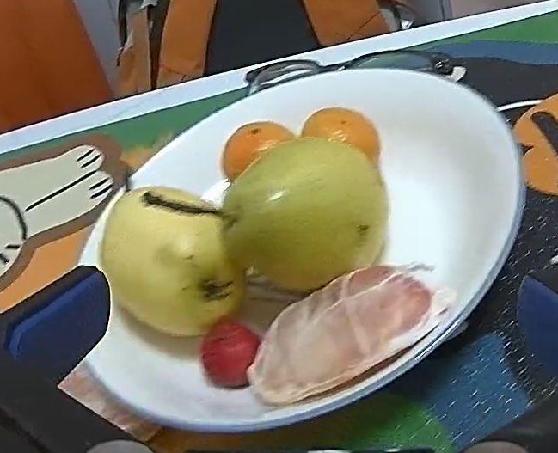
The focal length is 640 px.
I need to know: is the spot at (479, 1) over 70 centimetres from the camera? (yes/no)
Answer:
Yes.
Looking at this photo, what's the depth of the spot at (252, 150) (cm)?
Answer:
31.4 centimetres.
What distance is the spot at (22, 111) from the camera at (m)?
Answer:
1.106 metres.
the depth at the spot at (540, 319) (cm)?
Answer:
11.3 centimetres.
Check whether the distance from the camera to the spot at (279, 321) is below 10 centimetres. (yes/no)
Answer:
No.
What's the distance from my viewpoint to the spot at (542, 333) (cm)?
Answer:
11.3 centimetres.
